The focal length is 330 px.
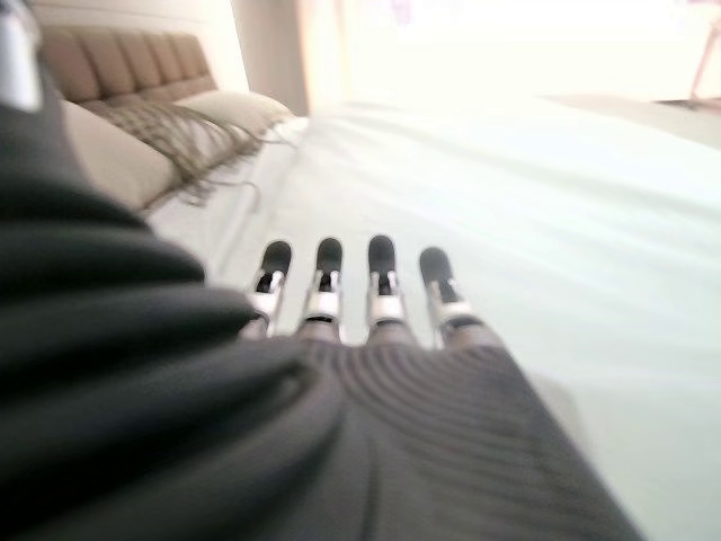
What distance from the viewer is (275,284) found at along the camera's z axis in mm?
131

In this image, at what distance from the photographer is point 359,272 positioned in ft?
1.508

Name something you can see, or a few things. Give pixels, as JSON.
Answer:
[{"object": "fringed throw", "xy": [197, 130]}]

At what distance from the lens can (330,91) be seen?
283.8 centimetres

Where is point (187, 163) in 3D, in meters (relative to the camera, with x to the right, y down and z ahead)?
(-0.380, -0.262, 0.886)

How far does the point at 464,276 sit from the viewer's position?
1.283 feet

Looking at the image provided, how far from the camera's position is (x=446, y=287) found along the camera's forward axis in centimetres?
10.6

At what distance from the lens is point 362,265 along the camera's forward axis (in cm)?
47.1

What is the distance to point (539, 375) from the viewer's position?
293 mm

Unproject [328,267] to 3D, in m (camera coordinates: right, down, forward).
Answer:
(-0.002, 0.001, 0.137)

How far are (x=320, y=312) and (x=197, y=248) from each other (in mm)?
547

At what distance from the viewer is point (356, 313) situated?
399mm
